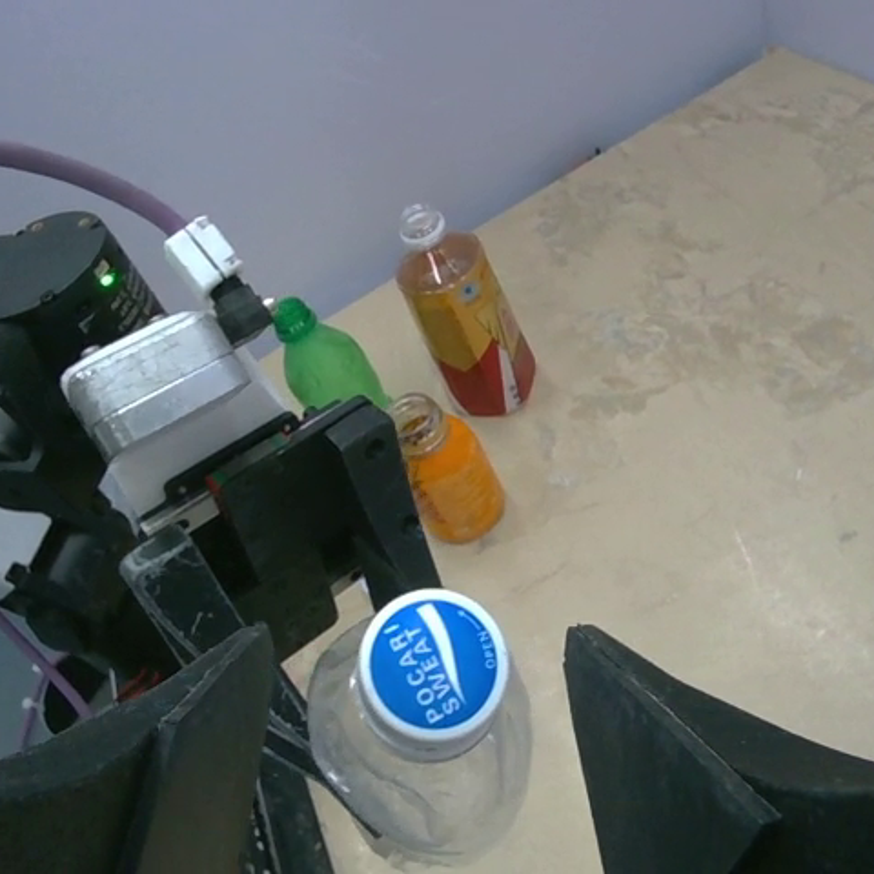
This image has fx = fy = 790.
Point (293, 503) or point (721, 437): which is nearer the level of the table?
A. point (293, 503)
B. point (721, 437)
B
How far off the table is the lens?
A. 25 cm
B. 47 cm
B
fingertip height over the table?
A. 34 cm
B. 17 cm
A
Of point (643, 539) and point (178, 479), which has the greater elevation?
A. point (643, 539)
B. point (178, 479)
B
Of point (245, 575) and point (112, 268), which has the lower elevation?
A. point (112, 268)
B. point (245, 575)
B
